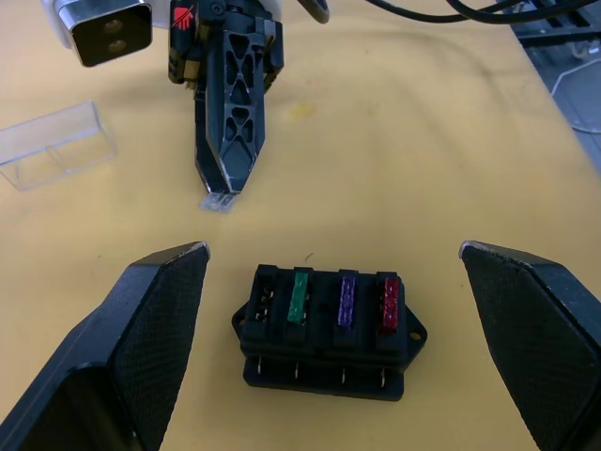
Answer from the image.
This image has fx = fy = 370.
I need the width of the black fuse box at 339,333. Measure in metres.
0.046 m
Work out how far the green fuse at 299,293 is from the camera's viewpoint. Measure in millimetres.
139 mm
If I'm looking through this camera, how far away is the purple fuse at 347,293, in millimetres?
137 mm
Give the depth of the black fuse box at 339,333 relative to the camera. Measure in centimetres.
13.0 cm
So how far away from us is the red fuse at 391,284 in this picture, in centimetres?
13.9 cm
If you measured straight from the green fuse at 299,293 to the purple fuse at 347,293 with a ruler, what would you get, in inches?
0.7 in
